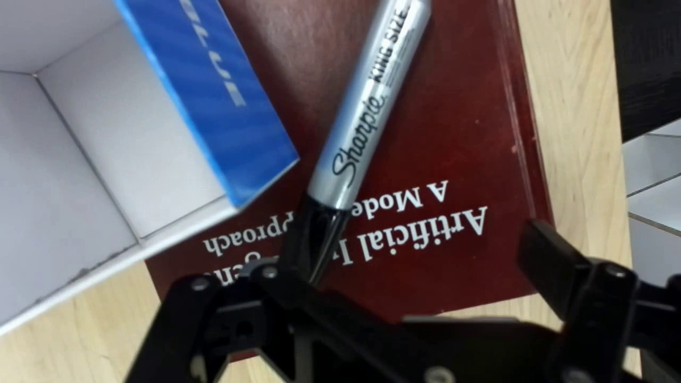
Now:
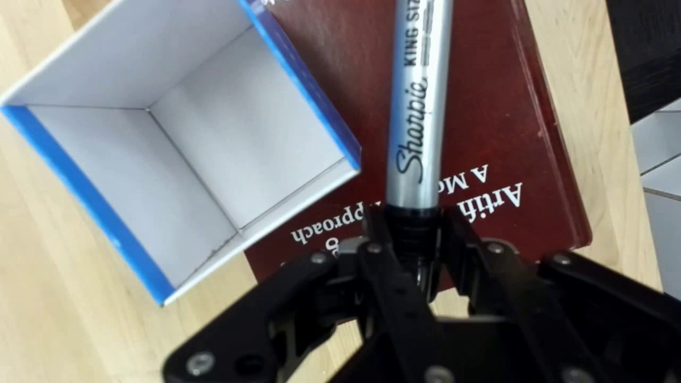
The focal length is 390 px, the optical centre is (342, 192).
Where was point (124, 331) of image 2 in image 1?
[11, 334]
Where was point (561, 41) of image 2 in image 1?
[553, 40]
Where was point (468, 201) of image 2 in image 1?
[421, 223]
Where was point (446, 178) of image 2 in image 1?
[396, 193]
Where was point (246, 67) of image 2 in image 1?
hidden
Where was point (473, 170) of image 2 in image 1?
[430, 185]
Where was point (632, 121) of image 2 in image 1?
[621, 141]
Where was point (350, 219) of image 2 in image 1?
[276, 231]
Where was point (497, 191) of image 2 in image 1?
[456, 214]
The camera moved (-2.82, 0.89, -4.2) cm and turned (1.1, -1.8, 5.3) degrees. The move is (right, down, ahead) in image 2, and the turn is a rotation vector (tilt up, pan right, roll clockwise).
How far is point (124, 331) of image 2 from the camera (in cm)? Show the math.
Same point in image 1: (11, 334)
Lens distortion: small
Corrected for the turn = (11, 334) rotated by (-1.1, 1.8, -5.3) degrees = (44, 368)
Parallax in x = 44 − 124 = -80 px
Pixels from centre = 44 − 342 = -298 px
Depth = (focal length × move right − pixels from centre × move ahead) ÷ parallax = (390 × (-2.82) − (-298) × (-4.2)) ÷ (-80) = (-1099.8 − 1251.6) ÷ (-80) = -2351.4 ÷ (-80) = 29.4 cm
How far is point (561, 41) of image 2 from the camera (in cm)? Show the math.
Same point in image 1: (553, 40)
Lens distortion: small
Corrected for the turn = (553, 40) rotated by (-1.1, 1.8, -5.3) degrees = (553, 27)
Parallax in y = 27 − 41 = -14 px
Pixels from centre = 27 − 192 = -165 px
Depth = (focal length × move down − pixels from centre × move ahead) ÷ parallax = (390 × 0.89 − (-165) × (-4.2)) ÷ (-14) = (347.1 − 693) ÷ (-14) = -345.9 ÷ (-14) = 24.7 cm
